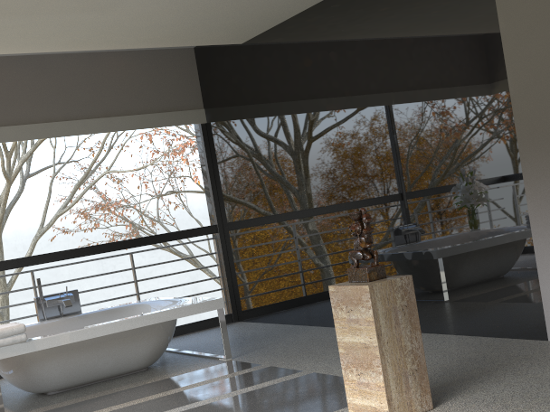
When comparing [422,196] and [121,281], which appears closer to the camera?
[422,196]

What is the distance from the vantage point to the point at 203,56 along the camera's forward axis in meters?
8.52

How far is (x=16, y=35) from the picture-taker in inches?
240

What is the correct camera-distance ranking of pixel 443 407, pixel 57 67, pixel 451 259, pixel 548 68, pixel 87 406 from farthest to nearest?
pixel 57 67 > pixel 451 259 > pixel 87 406 > pixel 548 68 > pixel 443 407

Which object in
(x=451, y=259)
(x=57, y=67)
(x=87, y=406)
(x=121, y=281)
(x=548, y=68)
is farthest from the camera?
(x=121, y=281)

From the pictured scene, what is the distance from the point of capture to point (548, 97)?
16.7 ft

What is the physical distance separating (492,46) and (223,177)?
3749mm

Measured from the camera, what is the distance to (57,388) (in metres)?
6.04

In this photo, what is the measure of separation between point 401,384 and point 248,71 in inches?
177

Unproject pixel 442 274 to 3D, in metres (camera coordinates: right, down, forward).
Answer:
(1.24, 0.51, 6.04)

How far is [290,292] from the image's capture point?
25.4ft

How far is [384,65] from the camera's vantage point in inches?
247

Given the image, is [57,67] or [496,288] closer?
[496,288]

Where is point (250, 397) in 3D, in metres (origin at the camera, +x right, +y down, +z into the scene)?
(-0.16, 1.20, 5.00)

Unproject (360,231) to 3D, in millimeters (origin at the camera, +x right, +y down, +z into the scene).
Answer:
(435, 133, 4139)

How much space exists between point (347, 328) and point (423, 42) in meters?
2.61

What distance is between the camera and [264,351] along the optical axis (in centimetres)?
658

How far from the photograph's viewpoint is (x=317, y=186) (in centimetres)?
716

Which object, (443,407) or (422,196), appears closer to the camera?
(443,407)

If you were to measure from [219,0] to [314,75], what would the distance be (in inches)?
47.2

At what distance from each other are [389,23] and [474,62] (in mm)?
884

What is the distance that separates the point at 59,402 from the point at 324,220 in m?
2.79

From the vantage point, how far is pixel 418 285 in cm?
627
